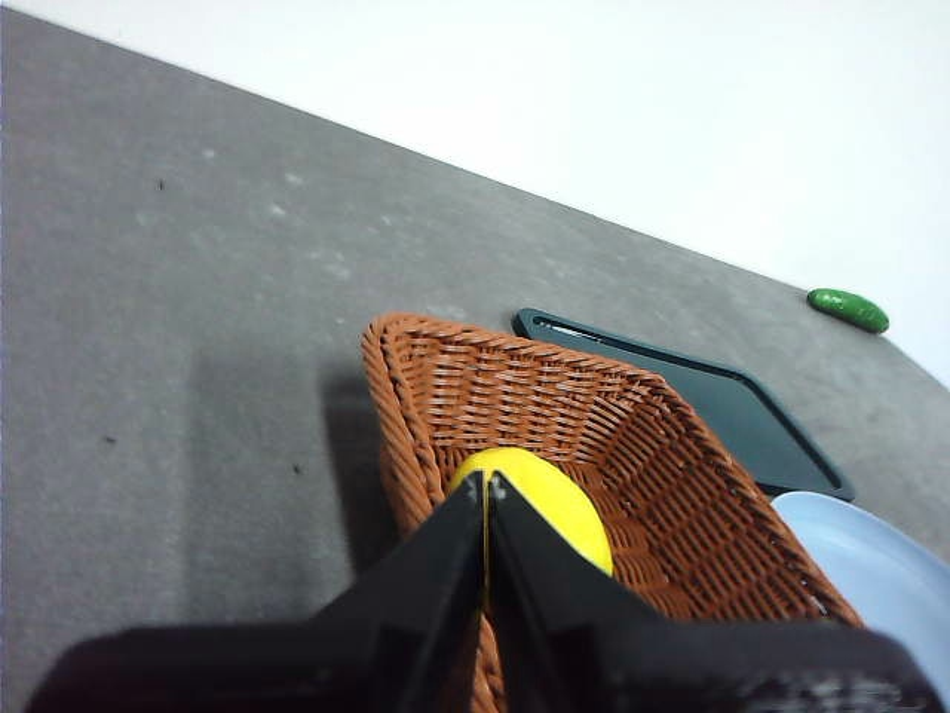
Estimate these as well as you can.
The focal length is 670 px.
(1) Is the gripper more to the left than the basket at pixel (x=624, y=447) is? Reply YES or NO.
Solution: YES
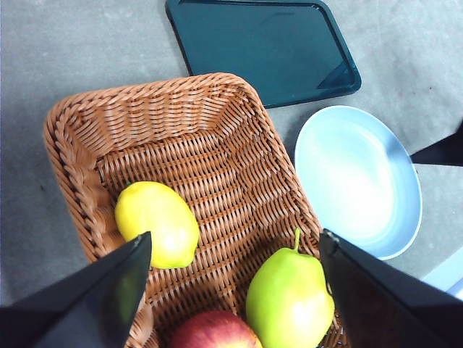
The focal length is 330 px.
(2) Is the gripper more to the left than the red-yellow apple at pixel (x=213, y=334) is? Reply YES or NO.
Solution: NO
